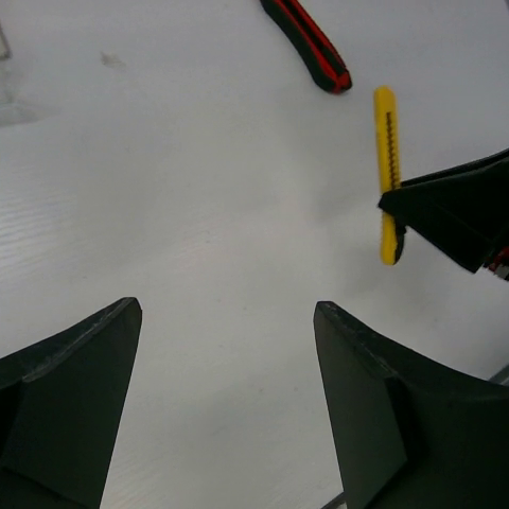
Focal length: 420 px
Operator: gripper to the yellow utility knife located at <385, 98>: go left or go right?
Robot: I'm going with right.
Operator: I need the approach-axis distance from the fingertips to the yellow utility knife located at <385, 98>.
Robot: Estimated 0.183 m.
